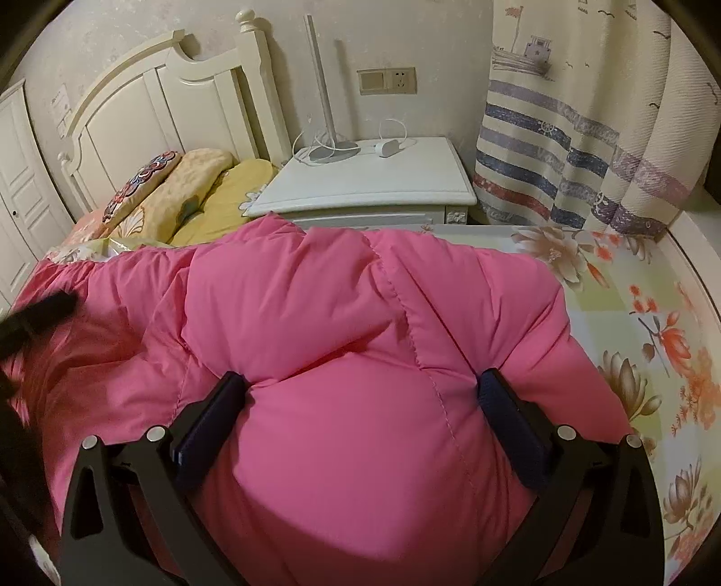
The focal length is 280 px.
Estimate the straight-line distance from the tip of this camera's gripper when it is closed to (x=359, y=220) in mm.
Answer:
505

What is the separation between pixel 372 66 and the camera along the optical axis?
0.61 meters

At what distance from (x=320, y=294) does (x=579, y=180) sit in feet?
1.56

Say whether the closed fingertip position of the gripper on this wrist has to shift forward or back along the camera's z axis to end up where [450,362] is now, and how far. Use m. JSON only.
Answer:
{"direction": "back", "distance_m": 0.034}

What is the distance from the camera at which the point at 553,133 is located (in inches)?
15.43

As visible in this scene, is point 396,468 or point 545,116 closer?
point 396,468

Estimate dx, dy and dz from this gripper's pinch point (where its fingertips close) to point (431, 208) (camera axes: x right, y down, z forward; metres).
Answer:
(0.143, -0.225, 0.418)

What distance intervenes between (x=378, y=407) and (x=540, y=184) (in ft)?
2.02

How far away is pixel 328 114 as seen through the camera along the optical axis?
0.68 metres

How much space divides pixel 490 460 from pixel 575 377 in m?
0.05

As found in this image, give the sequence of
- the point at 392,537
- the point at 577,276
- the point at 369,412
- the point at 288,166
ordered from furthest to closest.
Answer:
the point at 288,166
the point at 577,276
the point at 369,412
the point at 392,537

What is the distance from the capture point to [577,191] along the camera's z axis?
1.119 ft

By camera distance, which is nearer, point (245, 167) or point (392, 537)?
point (392, 537)

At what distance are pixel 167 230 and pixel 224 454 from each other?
76.5 centimetres

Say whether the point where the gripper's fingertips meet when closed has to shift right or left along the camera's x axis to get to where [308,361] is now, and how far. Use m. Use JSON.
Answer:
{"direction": "left", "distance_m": 0.020}

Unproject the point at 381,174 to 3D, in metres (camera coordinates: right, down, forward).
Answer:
(0.046, -0.294, 0.614)

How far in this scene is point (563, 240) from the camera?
207 mm

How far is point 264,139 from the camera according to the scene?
2.609 feet

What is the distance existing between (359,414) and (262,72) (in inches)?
36.06

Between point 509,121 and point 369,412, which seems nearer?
point 369,412

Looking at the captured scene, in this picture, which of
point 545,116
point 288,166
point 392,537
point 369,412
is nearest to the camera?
point 392,537

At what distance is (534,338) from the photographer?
3.87 inches

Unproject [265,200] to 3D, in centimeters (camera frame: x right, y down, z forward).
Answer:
(-23.6, -24.0, 62.5)

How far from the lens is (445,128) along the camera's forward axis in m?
0.73

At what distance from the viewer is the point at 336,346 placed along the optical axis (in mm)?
97

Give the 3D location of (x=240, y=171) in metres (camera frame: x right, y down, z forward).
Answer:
(-0.387, -0.406, 0.762)

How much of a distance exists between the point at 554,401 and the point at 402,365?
62 millimetres
